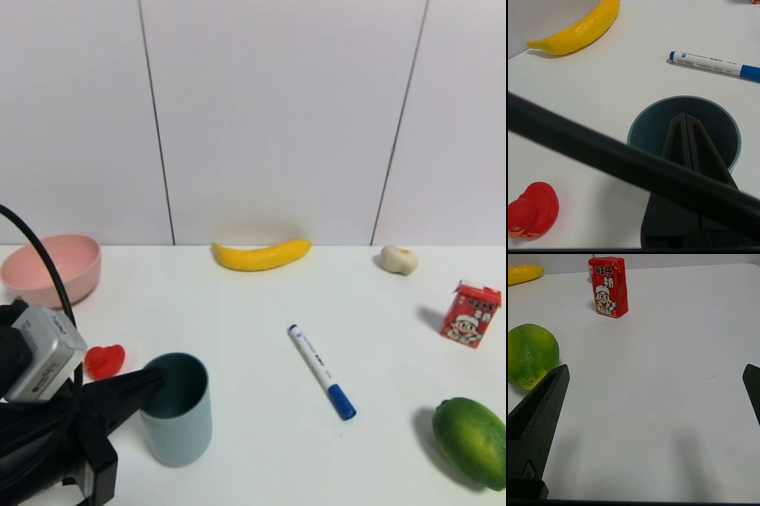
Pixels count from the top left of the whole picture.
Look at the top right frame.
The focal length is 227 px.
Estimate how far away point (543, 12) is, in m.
0.388
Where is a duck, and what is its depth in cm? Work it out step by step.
Location: (530, 210)
Opposite edges: (517, 198), (547, 230)
Size in the image = sqrt((547 - 517)**2 + (230 - 198)**2) = 44 px
Physical size ~ 4.1 cm
Depth = focal length * physical size / size in the image = 227 * 4.1 / 44 = 21.2 cm
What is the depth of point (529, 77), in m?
0.360
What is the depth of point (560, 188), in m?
0.244
